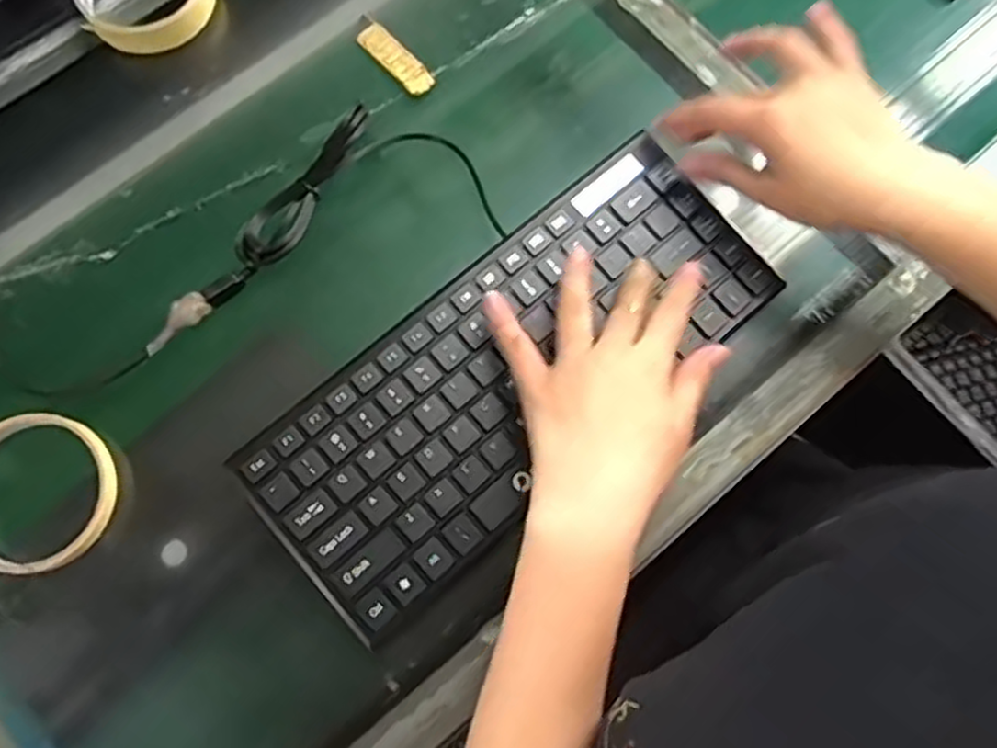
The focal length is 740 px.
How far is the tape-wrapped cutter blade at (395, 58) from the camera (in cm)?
46.9
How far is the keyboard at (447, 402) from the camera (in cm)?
40.1
